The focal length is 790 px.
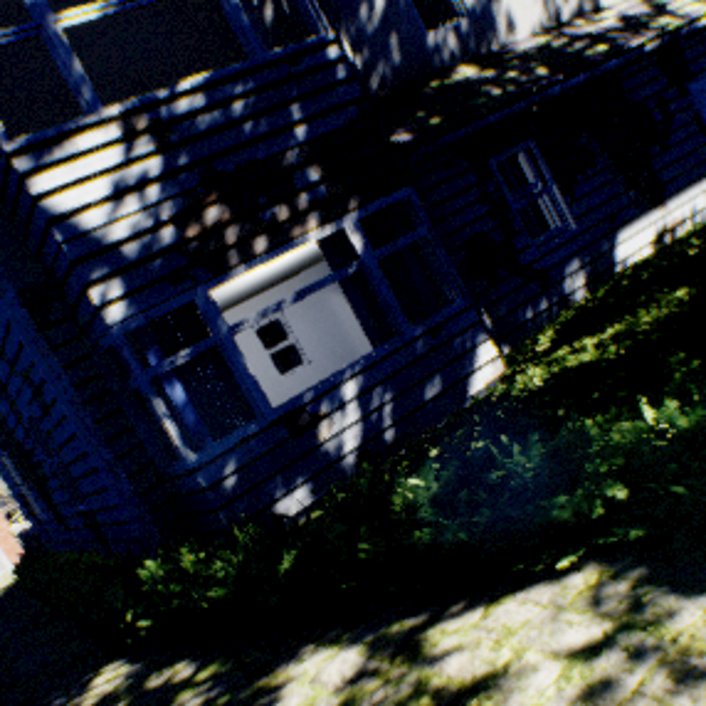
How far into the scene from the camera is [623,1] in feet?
46.3

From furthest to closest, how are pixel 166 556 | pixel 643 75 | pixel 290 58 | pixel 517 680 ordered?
pixel 643 75 > pixel 290 58 > pixel 166 556 > pixel 517 680

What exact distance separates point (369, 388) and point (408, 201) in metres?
2.49

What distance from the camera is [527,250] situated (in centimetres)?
1212

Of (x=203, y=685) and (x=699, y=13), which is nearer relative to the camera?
(x=203, y=685)

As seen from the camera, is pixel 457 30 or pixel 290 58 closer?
pixel 290 58

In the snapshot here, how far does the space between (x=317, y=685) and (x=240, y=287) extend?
1274 cm

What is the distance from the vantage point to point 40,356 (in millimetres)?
8510

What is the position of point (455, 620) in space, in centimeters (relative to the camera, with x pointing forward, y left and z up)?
(495, -66, -174)

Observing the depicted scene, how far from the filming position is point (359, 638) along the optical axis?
546cm

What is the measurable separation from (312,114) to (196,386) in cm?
343

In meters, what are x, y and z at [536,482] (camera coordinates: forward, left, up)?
(5.15, -1.20, -0.87)

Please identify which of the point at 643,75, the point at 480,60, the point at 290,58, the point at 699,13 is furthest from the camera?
the point at 643,75

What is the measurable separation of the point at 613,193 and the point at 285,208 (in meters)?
6.55

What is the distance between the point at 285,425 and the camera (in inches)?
332

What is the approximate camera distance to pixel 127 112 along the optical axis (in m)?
8.39

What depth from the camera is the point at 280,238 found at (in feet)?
29.2

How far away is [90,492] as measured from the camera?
32.2ft

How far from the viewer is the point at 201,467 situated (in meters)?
7.90

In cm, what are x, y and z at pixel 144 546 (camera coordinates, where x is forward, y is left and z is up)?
(879, 240, -224)

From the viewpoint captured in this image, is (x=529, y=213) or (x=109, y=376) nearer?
(x=109, y=376)

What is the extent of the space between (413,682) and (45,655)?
25.9 ft

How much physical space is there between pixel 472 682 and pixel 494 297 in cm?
803
